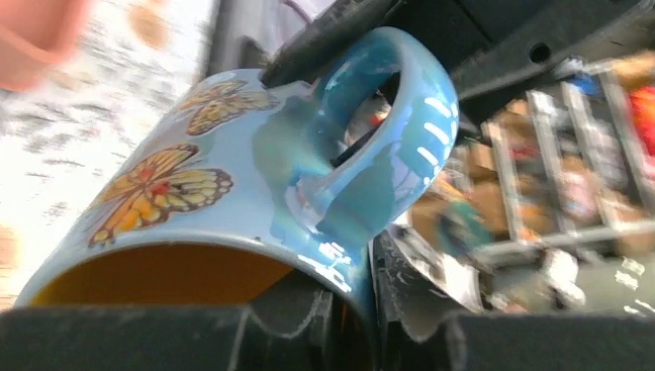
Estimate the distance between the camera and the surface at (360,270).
approx. 9.8 centimeters
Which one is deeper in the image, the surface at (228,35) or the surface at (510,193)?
the surface at (510,193)
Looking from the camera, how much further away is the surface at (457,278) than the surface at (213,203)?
approx. 98.2 centimeters
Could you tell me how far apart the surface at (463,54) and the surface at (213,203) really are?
approx. 12.6 centimeters
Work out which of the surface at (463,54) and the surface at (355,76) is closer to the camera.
the surface at (355,76)
